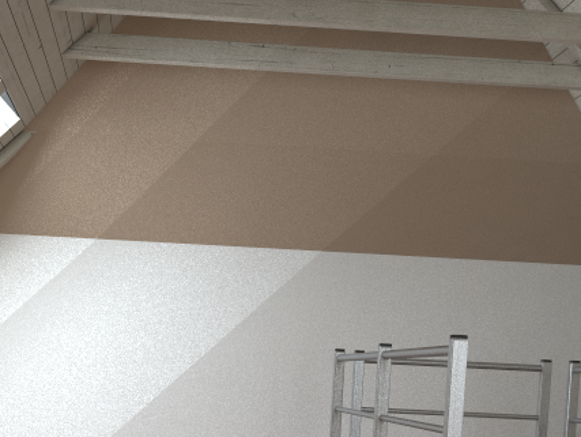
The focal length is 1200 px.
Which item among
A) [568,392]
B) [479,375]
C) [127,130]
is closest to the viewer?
[568,392]

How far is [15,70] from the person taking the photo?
436 cm

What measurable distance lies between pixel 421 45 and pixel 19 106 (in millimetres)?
1609

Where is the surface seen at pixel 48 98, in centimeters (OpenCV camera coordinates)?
(-98, -48, 502)

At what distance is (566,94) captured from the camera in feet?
17.1

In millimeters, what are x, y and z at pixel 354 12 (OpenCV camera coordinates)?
(203, -650, 4164)

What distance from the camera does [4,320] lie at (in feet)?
17.4

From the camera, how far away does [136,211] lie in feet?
17.5

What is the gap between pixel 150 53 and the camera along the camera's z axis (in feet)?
15.3

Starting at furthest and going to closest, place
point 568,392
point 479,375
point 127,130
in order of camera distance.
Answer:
point 479,375 → point 127,130 → point 568,392

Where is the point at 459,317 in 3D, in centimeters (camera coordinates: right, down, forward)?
(77, 45, 554)

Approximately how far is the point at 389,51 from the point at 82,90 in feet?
4.09

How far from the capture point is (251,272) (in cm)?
545

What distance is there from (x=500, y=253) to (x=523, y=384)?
0.60 m

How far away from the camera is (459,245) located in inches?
218

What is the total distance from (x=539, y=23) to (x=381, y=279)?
162 centimetres

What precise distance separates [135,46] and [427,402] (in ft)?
6.75

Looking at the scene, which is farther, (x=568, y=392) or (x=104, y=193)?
(x=104, y=193)

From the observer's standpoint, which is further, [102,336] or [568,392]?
[102,336]

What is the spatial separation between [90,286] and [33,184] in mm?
506

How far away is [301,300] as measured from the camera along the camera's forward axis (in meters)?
5.46

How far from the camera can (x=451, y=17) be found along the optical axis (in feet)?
13.8

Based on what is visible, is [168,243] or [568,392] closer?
[568,392]
